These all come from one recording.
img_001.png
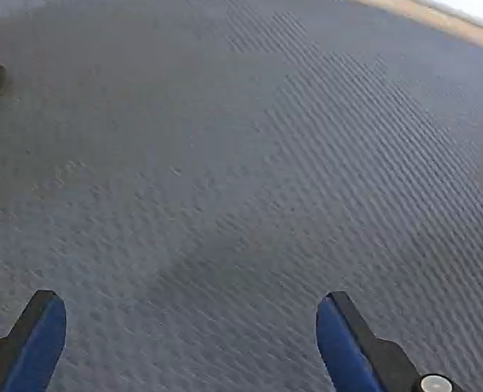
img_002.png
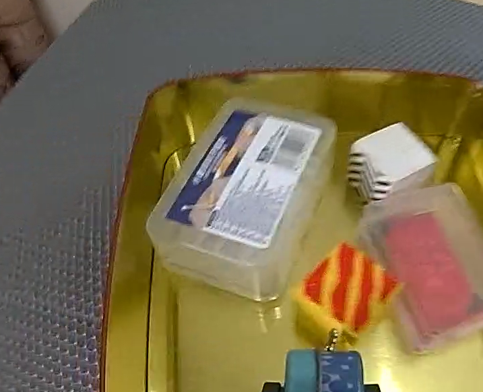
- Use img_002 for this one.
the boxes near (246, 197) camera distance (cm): 17.6
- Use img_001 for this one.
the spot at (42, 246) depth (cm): 15.2
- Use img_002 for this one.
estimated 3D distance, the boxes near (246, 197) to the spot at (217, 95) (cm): 6.6
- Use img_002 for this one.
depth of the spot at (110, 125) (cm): 27.4
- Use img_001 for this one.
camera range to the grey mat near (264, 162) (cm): 19.5
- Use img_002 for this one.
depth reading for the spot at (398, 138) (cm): 19.9
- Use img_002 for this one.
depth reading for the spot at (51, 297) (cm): 20.3
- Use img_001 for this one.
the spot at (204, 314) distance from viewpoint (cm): 14.7
